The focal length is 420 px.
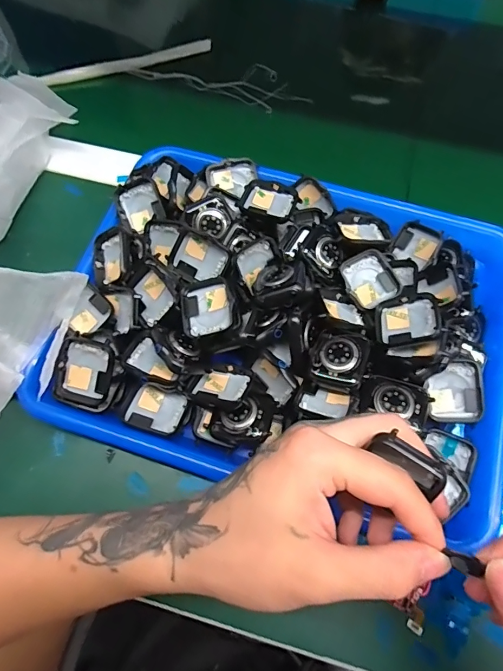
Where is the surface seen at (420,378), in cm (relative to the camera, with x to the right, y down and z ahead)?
(11.6, 2.9, 28.7)

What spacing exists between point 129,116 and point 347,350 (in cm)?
38.6

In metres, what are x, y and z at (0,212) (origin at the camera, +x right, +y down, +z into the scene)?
(-0.214, -0.105, 0.367)

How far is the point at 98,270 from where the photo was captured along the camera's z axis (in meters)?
0.33

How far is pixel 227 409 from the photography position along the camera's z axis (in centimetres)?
29.7

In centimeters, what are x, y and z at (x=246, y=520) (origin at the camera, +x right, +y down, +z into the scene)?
(-0.2, 7.9, 18.4)

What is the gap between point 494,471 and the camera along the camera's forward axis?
27.2cm

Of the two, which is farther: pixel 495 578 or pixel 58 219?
pixel 58 219

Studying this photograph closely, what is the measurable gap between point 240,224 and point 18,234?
0.20 m

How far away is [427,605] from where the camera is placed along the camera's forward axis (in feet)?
0.88

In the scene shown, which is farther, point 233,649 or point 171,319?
point 233,649

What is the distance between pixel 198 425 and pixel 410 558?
0.540 feet

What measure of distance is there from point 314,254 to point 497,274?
148mm

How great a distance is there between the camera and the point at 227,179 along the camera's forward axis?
358mm

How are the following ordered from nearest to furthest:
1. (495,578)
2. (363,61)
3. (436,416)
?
1. (495,578)
2. (436,416)
3. (363,61)

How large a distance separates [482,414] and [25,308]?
0.32m

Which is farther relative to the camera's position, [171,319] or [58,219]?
[58,219]

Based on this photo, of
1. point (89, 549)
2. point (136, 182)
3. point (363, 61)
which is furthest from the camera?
point (363, 61)

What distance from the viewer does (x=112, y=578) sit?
203 mm

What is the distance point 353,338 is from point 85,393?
0.19m

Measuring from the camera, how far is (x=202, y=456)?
0.29 metres

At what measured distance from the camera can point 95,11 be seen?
68.3 centimetres

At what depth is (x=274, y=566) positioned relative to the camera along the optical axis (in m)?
0.18
